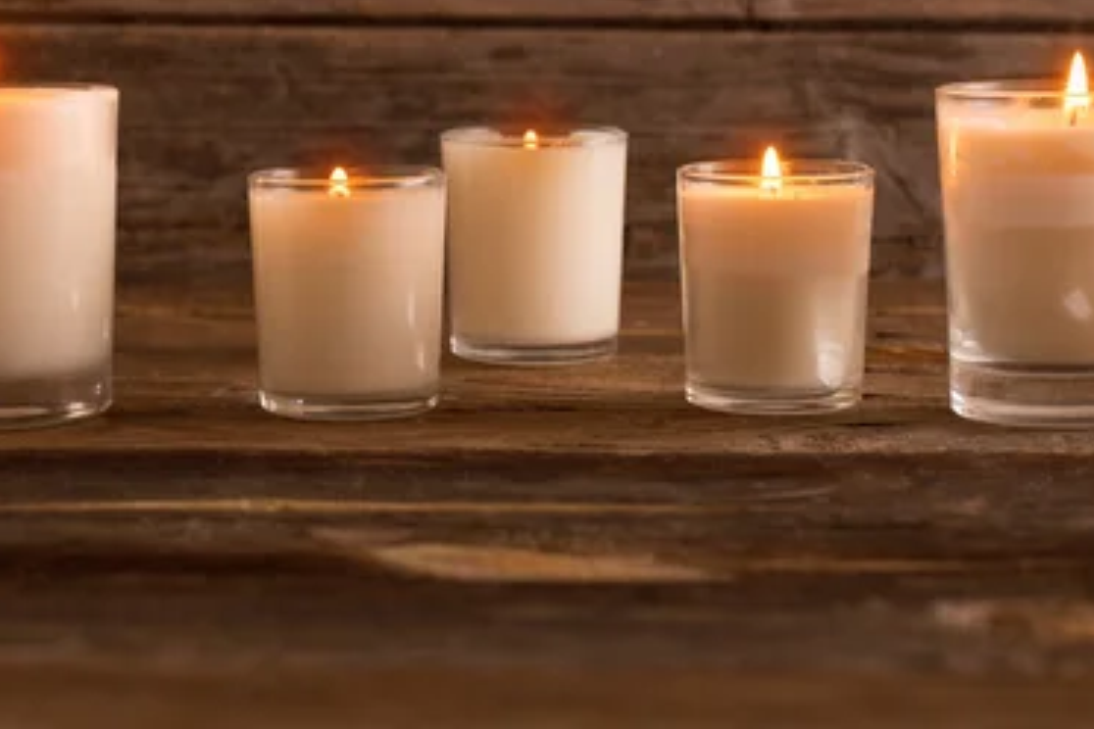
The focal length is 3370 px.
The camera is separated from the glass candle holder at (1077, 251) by 96 cm.
